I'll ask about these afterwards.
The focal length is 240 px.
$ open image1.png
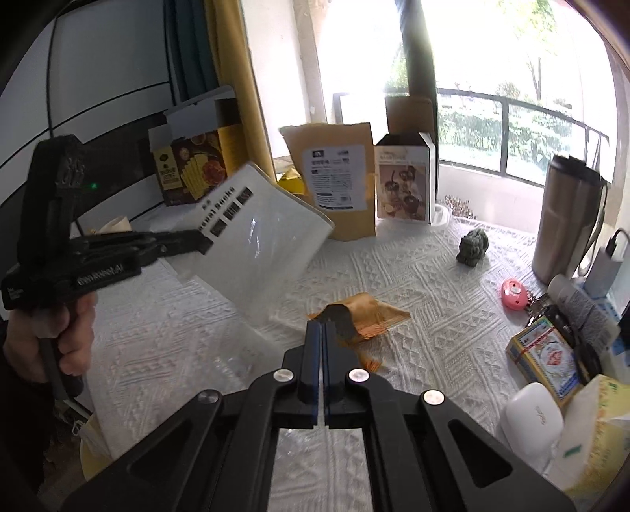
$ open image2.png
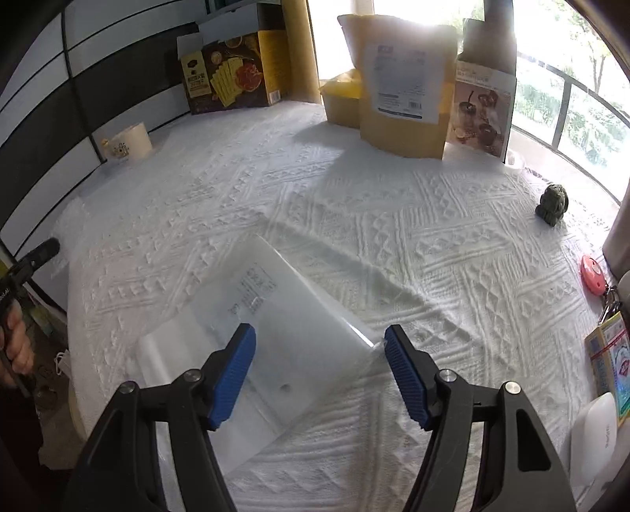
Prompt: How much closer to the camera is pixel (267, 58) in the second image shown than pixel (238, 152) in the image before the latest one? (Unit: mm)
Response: 217 mm

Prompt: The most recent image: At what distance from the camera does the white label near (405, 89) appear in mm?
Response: 210 mm

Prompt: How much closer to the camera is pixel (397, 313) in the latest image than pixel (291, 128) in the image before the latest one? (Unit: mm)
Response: 182 mm

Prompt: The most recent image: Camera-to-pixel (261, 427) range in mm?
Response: 101 mm

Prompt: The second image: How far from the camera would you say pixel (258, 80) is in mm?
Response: 452 mm

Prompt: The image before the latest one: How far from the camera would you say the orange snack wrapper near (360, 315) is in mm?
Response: 186 mm

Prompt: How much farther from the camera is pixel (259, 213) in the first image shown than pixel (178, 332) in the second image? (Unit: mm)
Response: 67 mm

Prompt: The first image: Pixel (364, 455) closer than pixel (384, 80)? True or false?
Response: true

